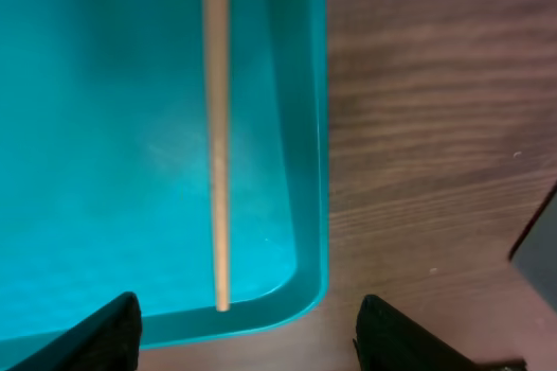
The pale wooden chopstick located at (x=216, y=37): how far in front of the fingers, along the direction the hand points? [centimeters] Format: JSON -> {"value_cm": 4.4}
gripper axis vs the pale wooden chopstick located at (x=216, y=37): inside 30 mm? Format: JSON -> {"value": false}
